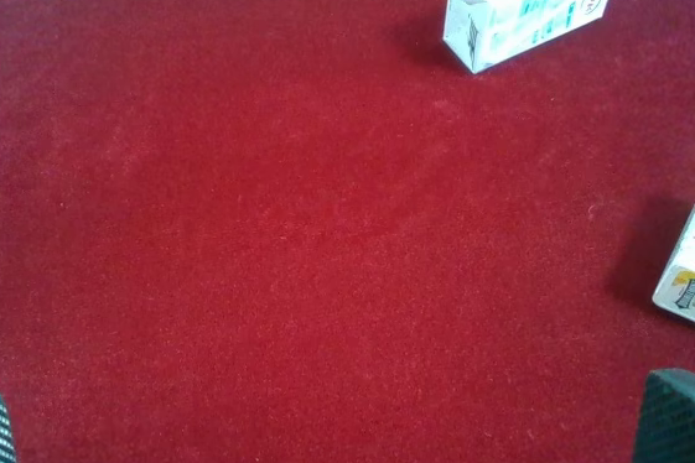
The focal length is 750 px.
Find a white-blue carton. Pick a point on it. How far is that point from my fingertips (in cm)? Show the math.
Where the fingertips would meet: pixel (325, 436), depth ~ 12.0 cm
White-blue carton: pixel (528, 6), depth ~ 48.6 cm
Forward = object depth - fingertip depth = 48.6 - 12.0 = 36.6 cm
Right of the fingertips ~ 14.0 cm
Down from the fingertips ~ -19.0 cm
Straight-line distance = sqrt(forward**2 + right**2 + down**2) = sqrt(36.6**2 + 14.0**2 + (-19.0)**2) = 43.5 cm
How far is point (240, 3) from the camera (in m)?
0.57
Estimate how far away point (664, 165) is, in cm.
46.1
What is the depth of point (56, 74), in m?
0.54
